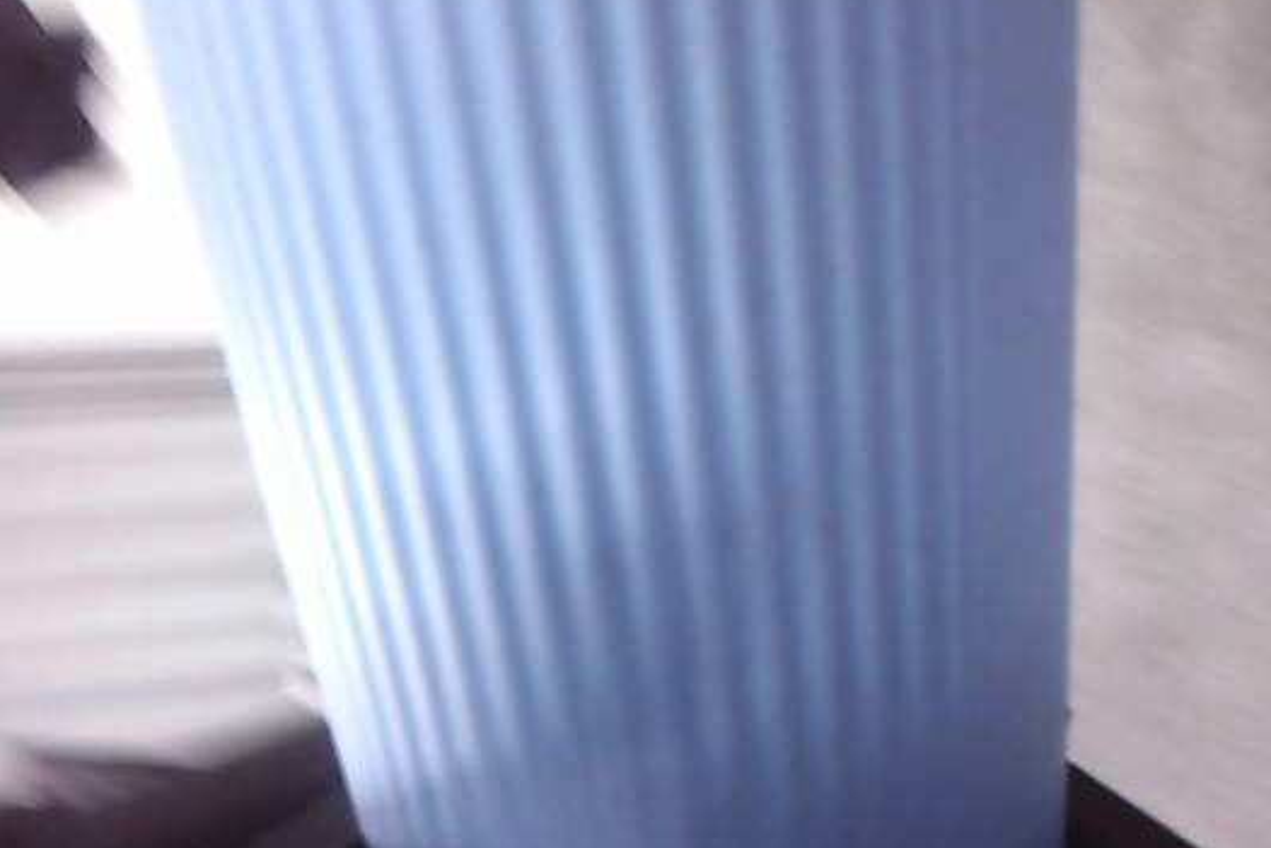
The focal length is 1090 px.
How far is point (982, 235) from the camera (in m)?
0.07
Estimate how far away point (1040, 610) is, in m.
0.08
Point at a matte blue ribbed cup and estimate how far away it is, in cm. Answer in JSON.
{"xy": [641, 250], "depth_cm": 6.2}
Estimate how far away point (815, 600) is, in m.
0.07
